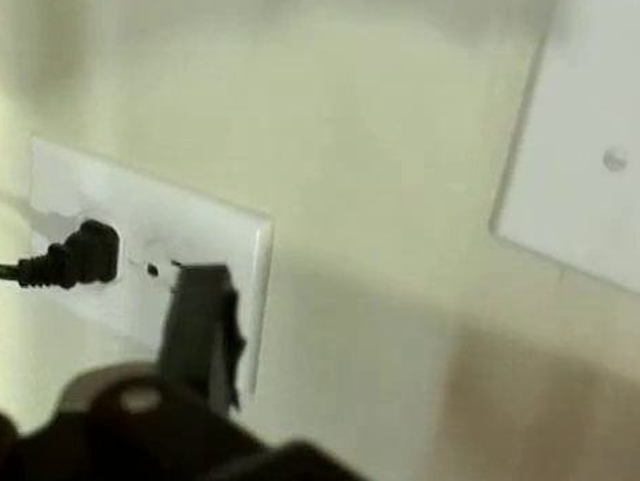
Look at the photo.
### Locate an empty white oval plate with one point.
Can't see any empty white oval plate.

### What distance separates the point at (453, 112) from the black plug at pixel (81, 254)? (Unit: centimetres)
17.6cm.

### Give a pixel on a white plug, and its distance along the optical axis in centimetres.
Can't see any white plug.

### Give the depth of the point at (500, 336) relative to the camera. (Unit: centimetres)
35.1cm.

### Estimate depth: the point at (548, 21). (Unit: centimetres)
30.3cm.

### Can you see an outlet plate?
Yes.

